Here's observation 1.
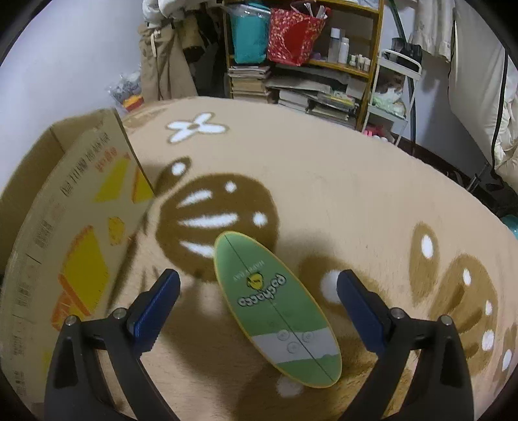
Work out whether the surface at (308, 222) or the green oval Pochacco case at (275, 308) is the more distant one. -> The surface at (308, 222).
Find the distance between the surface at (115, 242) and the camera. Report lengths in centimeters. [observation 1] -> About 14.2 cm.
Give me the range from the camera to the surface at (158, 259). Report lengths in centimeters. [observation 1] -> About 15.9 cm.
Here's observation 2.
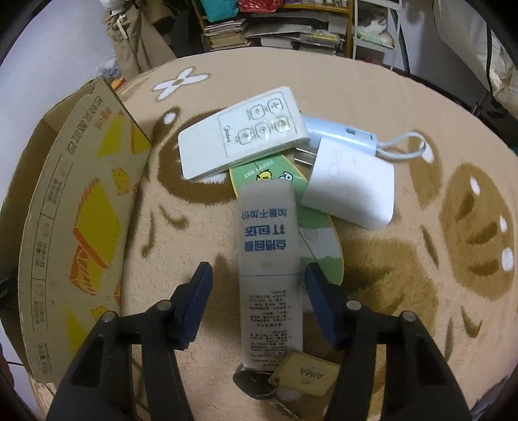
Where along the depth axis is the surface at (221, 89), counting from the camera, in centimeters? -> About 21.7 cm.
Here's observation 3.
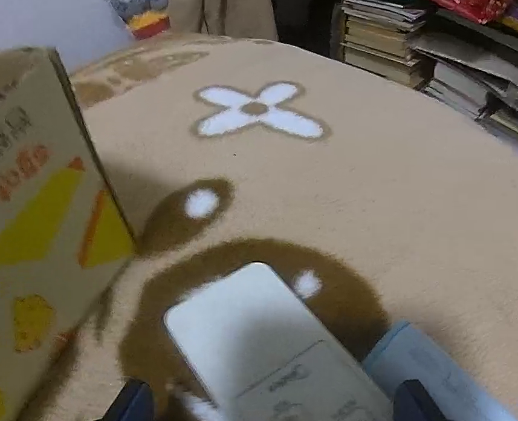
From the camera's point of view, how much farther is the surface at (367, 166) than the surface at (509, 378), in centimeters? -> About 9.4 cm.
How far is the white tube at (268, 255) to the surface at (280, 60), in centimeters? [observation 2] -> About 28.6 cm.
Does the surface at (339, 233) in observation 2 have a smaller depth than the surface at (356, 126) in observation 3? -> Yep.
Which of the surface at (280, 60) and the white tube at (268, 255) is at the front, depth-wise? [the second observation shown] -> The white tube at (268, 255).
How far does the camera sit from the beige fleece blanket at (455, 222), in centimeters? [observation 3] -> About 18.9 cm.
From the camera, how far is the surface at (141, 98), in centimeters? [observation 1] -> About 83.2 cm.
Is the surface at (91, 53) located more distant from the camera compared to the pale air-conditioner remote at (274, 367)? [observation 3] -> Yep.
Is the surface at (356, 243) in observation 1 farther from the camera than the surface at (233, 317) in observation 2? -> Yep.
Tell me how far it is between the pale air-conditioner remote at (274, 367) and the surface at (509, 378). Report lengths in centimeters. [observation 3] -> About 10.8 cm.
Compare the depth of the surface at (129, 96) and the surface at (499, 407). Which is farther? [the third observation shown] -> The surface at (129, 96).
